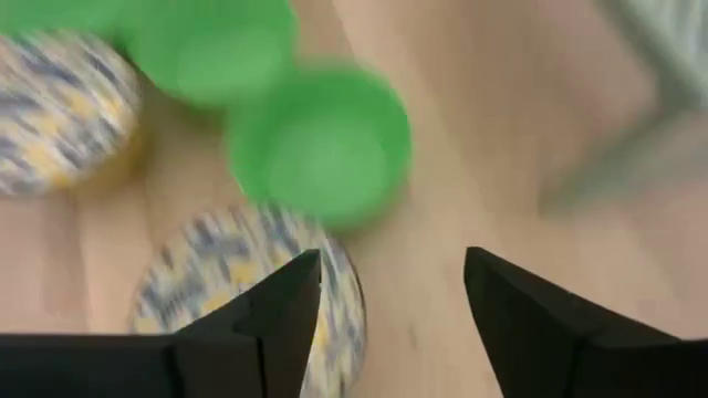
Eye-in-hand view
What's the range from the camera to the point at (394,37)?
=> Approximately 30.5 centimetres.
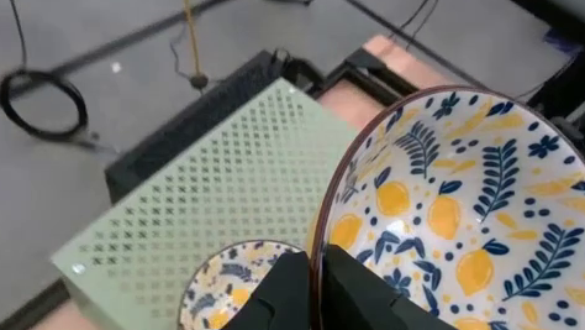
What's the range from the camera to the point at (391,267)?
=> Approximately 15.1 centimetres.
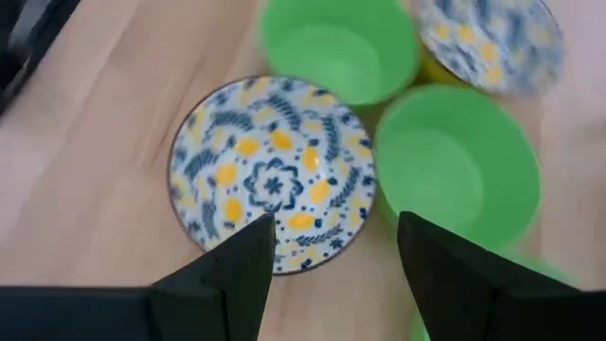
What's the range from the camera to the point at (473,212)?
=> Approximately 23.9 centimetres.
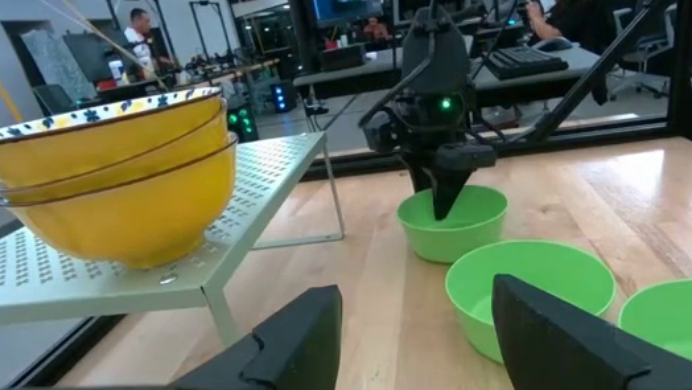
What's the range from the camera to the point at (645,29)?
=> Approximately 60.5 centimetres.
